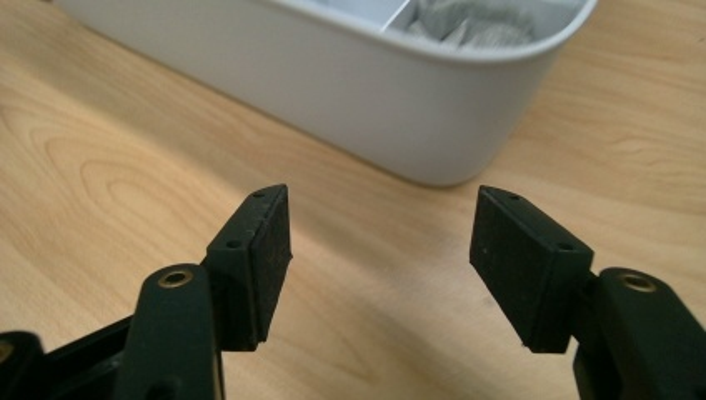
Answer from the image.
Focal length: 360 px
Q1. What distance is point column 335, row 252 from the camera at? In inches, please. Return JSON.
A1. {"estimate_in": 6.1}

Q2. What distance is point column 230, row 317 from the camera at? In inches, please. Return JSON.
A2. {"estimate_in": 2.9}

Q3. What distance is point column 502, row 64 from the camera at? In inches, please. Return JSON.
A3. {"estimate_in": 3.7}

Q4. What distance is point column 551, row 114 from the camera at? In inches, please. Return JSON.
A4. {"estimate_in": 7.3}

Q5. What distance is point column 337, row 294 from the camera at? In inches, please. Return JSON.
A5. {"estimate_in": 5.7}

